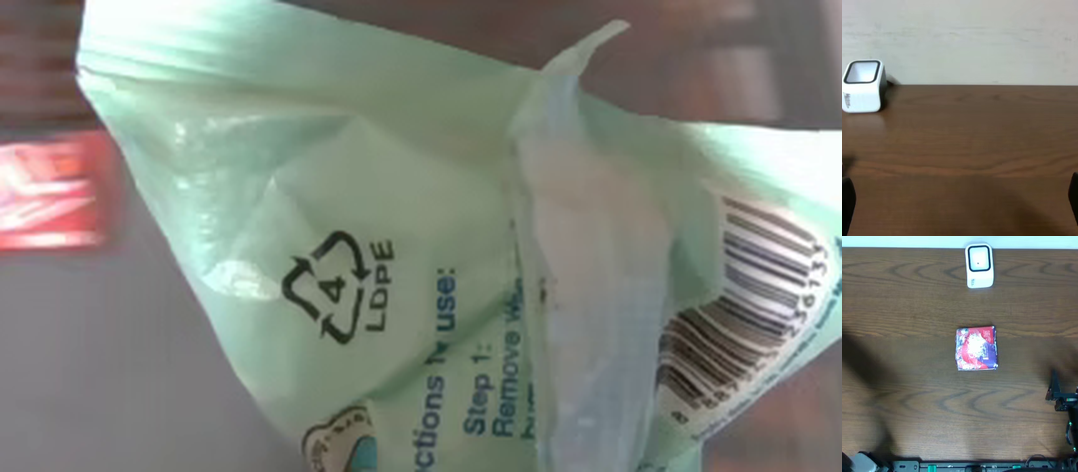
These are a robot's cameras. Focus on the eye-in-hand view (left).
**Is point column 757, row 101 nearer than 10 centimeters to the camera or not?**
no

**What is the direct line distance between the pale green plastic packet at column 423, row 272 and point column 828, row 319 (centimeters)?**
4.6 centimeters

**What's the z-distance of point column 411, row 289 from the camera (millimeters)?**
81 millimeters

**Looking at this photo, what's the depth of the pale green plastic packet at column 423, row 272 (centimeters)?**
8.1 centimeters

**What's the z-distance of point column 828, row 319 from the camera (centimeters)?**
8.8 centimeters

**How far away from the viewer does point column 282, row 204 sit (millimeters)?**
86 millimeters

